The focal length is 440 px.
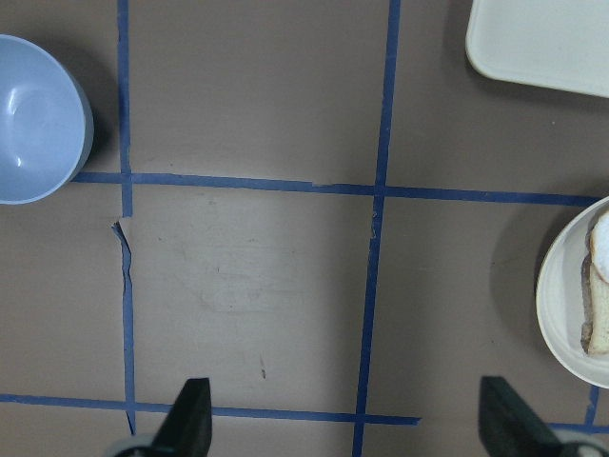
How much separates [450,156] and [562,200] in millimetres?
118

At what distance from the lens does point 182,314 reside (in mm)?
448

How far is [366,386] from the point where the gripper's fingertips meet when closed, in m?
0.323

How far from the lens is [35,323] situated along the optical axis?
0.450 meters

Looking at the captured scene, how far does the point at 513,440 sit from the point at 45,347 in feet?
1.550

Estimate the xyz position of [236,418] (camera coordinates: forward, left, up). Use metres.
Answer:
(0.469, 0.075, -0.200)

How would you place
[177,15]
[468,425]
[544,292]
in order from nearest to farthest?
[177,15]
[544,292]
[468,425]

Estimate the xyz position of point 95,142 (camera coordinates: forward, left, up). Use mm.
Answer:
(417, 200, 83)

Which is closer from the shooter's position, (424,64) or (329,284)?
(424,64)

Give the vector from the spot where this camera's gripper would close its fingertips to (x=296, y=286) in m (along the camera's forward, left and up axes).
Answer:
(0.282, 0.023, 0.002)

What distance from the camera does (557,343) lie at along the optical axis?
437mm

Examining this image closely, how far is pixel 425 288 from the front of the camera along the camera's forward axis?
442 mm

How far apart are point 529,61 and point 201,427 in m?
0.413

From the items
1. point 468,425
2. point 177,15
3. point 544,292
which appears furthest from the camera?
point 468,425

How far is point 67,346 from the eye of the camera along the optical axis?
45.5 cm

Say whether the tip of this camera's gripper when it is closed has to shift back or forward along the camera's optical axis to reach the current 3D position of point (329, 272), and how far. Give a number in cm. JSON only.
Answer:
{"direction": "forward", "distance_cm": 27.9}

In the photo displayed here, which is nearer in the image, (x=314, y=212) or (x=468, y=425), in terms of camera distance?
(x=314, y=212)

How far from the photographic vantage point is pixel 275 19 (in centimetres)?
39.6

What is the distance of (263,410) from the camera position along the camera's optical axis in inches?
18.39

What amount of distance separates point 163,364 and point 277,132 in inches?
10.40

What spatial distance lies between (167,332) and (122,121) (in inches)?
8.37

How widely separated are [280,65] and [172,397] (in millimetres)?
353

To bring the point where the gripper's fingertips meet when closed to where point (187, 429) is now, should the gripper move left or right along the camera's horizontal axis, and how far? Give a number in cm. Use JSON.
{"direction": "left", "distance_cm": 4.5}

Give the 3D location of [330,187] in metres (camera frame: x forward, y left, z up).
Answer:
(0.424, -0.023, 0.041)

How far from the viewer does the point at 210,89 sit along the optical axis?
0.408 m

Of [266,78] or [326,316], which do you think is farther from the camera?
[326,316]

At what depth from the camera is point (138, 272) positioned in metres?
0.440
